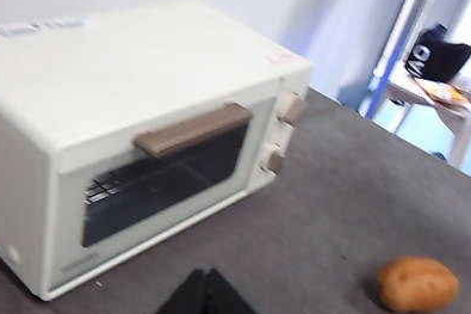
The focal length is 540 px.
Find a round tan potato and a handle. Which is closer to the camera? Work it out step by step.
Round tan potato: at (414, 284), depth ~ 59.7 cm
Handle: at (162, 142), depth ~ 45.8 cm
Depths: 45.8 < 59.7
Closer: handle
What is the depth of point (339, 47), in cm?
160.1
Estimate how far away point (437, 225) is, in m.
0.779
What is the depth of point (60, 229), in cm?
46.3
